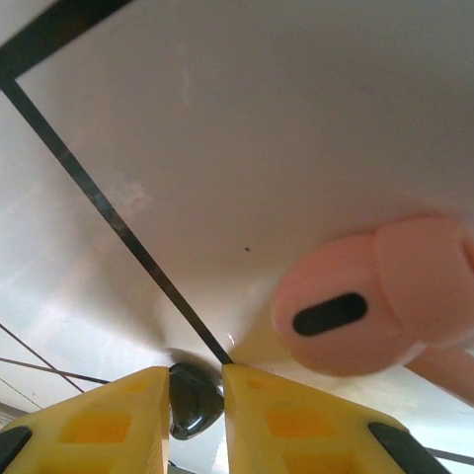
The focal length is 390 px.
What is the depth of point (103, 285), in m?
0.087
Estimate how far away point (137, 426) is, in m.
0.063
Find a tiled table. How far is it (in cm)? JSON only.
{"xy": [268, 118], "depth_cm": 4.1}
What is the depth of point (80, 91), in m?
0.049
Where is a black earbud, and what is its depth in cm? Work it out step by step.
Location: (194, 405)
Endpoints: (196, 364), (196, 434)
Size in pixels = 434 - 364 = 70 px
Actual size ≈ 1.7 cm
Distance = focal length * actual size / size in pixels = 390 * 1.7 / 70 = 9.5 cm
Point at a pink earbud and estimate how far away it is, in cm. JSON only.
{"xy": [386, 296], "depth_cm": 3.9}
